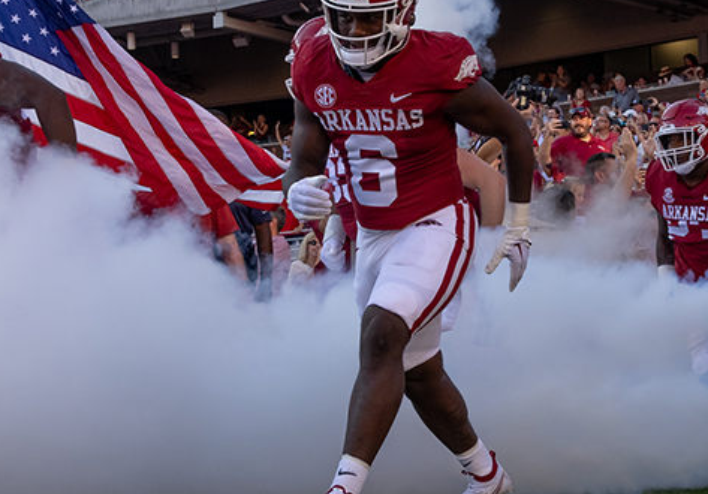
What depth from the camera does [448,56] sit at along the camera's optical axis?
11.2 feet

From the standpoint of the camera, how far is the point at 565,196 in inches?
276

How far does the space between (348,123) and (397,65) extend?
249mm

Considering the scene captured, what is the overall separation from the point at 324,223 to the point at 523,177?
3.27 metres

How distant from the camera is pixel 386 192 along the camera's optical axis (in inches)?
139

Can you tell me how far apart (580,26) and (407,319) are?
16.8m

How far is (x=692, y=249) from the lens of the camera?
5538 mm

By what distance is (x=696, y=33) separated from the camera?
1758 cm

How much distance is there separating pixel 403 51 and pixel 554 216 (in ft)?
12.3

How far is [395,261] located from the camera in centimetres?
340

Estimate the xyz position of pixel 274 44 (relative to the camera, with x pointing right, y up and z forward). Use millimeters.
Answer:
(-1681, 4306, 23221)

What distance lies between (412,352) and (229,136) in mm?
2894

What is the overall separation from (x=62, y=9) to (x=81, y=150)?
897 millimetres

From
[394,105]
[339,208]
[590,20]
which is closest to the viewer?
[394,105]

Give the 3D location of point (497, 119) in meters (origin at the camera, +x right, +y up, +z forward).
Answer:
(0.46, 0.41, 3.49)

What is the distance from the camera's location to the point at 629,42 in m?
18.3

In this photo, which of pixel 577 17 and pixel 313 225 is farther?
pixel 577 17

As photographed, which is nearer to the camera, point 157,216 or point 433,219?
point 433,219

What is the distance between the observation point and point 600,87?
58.3ft

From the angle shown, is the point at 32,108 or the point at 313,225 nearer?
the point at 32,108

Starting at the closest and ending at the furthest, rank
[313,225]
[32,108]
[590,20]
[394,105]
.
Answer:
[394,105] < [32,108] < [313,225] < [590,20]

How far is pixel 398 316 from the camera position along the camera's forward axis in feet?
10.5

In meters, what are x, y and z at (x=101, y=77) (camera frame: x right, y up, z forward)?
(-1.33, 0.90, 5.82)
